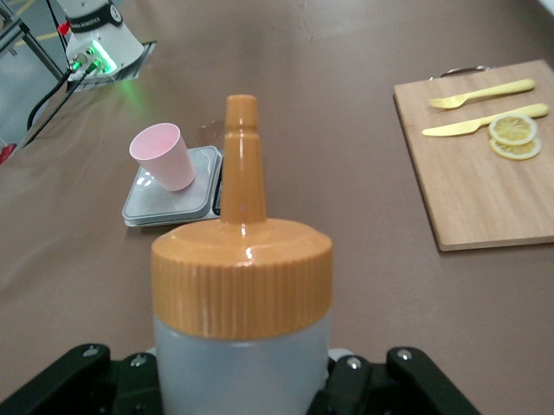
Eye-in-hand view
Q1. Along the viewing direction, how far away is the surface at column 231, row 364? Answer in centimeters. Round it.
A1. Somewhere near 8 centimeters.

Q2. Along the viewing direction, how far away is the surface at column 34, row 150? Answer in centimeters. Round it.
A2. Somewhere near 78 centimeters.

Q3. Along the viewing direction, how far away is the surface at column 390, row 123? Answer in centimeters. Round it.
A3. Somewhere near 56 centimeters.

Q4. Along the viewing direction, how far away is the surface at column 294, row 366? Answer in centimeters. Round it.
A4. Somewhere near 8 centimeters.

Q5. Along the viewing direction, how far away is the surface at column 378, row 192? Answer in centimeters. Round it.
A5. Somewhere near 49 centimeters.

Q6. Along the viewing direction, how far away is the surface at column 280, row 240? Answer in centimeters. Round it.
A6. Somewhere near 9 centimeters.

